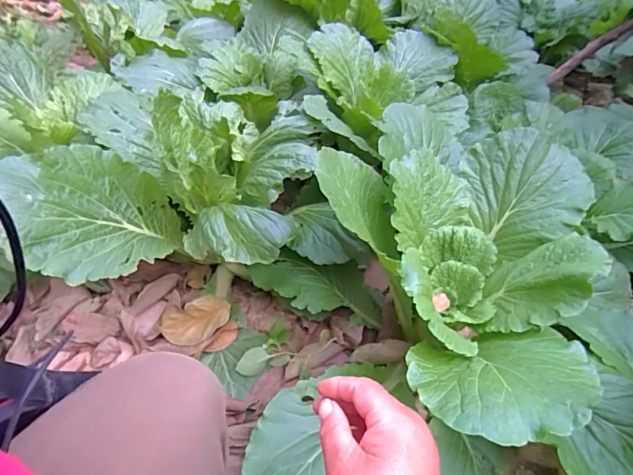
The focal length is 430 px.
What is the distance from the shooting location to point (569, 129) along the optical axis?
3.413ft

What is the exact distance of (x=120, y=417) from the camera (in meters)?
0.415

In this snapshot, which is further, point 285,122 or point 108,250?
point 285,122

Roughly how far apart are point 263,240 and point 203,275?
39.2cm

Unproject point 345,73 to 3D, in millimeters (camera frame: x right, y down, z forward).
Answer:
(79, -441, 1157)

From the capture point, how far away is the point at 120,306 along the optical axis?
100.1 centimetres

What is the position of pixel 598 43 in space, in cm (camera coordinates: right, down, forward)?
(76.6, -52.8, 110.9)

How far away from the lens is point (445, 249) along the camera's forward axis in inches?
30.26

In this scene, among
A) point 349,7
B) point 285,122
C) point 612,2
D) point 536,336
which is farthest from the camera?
point 612,2

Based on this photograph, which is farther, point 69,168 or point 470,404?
point 69,168

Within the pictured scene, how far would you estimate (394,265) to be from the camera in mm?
586

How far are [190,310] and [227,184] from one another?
298 millimetres

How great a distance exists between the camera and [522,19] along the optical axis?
63.71 inches

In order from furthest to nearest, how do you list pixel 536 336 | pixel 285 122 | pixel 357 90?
1. pixel 357 90
2. pixel 285 122
3. pixel 536 336

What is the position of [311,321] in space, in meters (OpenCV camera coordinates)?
(-0.008, 0.171, 0.885)

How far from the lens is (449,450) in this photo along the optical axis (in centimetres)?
69.5

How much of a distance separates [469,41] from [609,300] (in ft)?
2.839

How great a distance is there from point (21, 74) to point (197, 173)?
0.605 meters

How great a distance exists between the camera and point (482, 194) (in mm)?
792

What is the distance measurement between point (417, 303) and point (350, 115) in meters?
0.614

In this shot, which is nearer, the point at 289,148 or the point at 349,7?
the point at 289,148

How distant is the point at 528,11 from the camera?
5.333 feet

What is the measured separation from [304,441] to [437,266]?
370 millimetres
